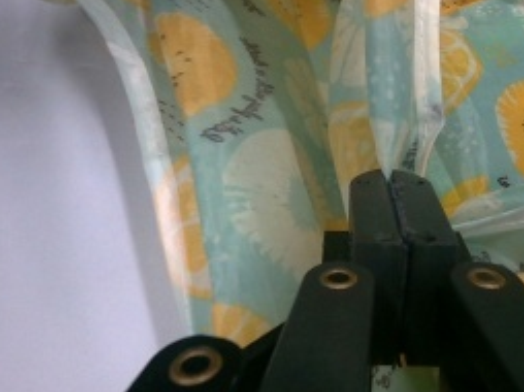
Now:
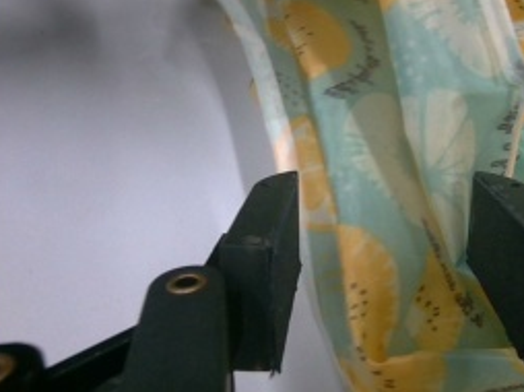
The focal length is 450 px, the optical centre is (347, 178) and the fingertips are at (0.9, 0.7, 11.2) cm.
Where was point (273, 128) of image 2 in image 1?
[153, 171]
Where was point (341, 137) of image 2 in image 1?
[219, 190]
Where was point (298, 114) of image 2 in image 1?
[183, 152]
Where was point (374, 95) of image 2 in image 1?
[263, 133]
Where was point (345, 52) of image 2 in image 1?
[229, 82]
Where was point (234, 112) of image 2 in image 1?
[119, 151]
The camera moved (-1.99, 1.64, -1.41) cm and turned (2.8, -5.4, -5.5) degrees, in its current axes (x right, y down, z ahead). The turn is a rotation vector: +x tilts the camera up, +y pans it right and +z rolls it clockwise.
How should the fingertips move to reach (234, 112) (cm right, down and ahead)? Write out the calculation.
Match in image 1: (119, 151)
Lens distortion: small
Without the rotation = (119, 151) rotated by (-2.8, 5.4, 5.5) degrees = (173, 155)
Shift in x = 173 - 234 = -61 px
Pixels from centre = 173 - 347 = -174 px
Depth = (focal length × move right - pixels from centre × move ahead) / shift = (450 × (-1.99) - (-174) × (-1.41)) / (-61) = (-895.5 - 245.34) / (-61) = -1140.84 / (-61) = 18.7 cm
Right of the camera = (x - centre x) × depth / focal length = (234 - 347) × 18.7 / 450 = -4.7 cm
Down from the camera = (y - centre y) × depth / focal length = (112 - 178) × 18.7 / 450 = -2.7 cm
From the fingertips = (right, down, depth) - fingertips = (-4.7, -2.7, 18.7) - (0.9, 0.7, 11.2) = (-5.6, -3.4, 7.5) cm
Between the fingers? no
